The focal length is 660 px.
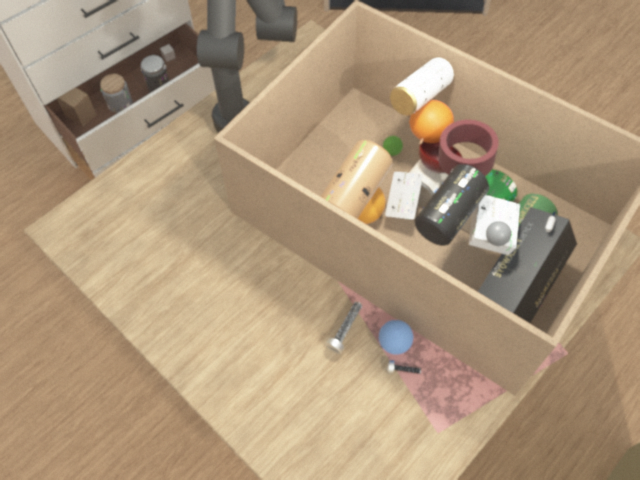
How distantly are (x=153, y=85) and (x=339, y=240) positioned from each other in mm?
1331

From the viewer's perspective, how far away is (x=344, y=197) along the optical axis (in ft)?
3.55

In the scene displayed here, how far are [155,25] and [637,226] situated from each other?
166.7 centimetres

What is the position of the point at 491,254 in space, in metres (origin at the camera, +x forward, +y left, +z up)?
(1.192, -0.311, -0.026)

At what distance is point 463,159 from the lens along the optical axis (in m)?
1.08

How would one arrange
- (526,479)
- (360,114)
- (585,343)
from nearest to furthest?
(360,114) < (526,479) < (585,343)

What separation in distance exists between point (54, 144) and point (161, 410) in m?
1.06

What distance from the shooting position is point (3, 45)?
6.028 feet

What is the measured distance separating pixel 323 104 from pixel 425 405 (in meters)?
0.62

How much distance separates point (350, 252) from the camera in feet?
3.46

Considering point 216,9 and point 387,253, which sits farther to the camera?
point 216,9

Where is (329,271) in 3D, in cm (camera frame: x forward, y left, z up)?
(116.3, -1.7, -5.6)

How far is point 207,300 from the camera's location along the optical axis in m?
1.16

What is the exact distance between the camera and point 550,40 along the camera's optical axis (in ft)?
8.36

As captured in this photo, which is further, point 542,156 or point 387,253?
point 542,156

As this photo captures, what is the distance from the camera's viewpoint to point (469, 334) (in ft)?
3.30

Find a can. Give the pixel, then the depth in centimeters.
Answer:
(421,86), 110.1 centimeters

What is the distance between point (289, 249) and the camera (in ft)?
3.95
